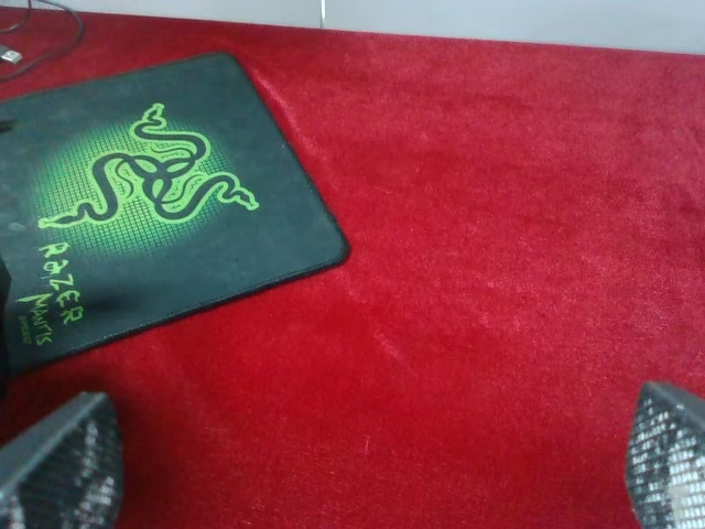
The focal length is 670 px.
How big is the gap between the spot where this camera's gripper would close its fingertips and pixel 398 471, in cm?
27.2

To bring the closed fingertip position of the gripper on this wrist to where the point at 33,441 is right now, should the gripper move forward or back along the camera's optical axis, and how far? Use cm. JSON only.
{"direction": "back", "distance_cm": 1.9}

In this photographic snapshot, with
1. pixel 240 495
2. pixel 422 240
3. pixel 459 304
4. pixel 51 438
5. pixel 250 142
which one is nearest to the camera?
pixel 51 438

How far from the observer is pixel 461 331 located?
0.436 m

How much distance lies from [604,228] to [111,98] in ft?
1.359

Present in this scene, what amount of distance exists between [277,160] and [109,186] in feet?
0.419

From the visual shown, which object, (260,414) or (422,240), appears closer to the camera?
(260,414)

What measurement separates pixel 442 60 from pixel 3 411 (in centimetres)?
45.7

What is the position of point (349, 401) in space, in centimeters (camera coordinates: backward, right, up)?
(-40.3, -0.3, -8.2)

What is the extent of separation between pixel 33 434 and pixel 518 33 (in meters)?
0.622

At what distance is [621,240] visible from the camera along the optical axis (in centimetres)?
48.8

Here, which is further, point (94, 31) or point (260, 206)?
point (94, 31)

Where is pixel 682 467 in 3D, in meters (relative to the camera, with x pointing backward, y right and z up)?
(-0.115, 0.055, -0.034)

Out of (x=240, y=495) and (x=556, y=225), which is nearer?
(x=240, y=495)

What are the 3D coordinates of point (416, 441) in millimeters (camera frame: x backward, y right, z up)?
(-388, 36, -102)

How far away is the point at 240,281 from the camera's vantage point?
455 mm

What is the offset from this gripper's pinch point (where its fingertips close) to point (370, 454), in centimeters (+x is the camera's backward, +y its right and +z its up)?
(-26.3, 0.6, -7.8)

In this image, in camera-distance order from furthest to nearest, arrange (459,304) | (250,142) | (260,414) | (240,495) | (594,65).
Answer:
(594,65)
(250,142)
(459,304)
(260,414)
(240,495)

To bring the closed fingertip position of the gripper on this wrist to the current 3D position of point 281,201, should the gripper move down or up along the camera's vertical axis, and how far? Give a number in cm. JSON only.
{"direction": "up", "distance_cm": 7.8}

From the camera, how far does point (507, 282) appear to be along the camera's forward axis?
46.2 cm

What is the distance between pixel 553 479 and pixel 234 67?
0.436 metres

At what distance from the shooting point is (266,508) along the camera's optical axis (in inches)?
14.31

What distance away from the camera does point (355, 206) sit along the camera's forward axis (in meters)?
0.505

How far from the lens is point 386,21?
641 millimetres

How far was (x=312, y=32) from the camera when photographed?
648 millimetres

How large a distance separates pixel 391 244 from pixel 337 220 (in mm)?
45

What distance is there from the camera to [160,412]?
0.397m
